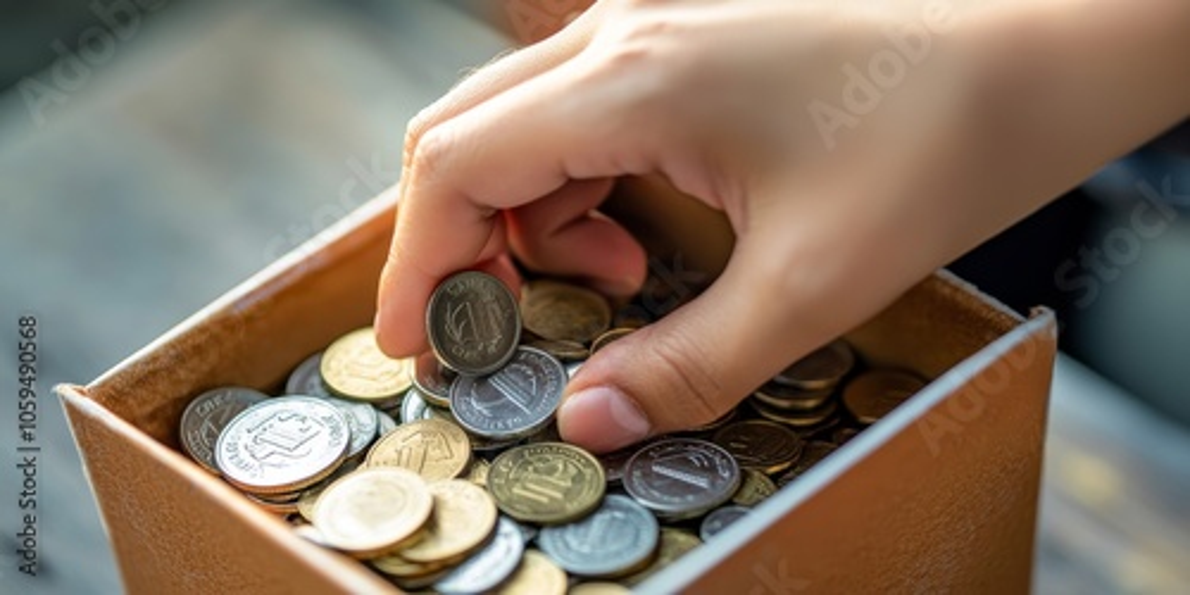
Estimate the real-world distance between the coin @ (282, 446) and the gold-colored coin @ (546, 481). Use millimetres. About 52 mm, straight-line.
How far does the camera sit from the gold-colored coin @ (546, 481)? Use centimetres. About 43.8 cm from the camera.
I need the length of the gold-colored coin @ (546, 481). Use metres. Best guess, 0.021 m.
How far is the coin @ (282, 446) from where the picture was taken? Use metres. Close to 0.453 m.
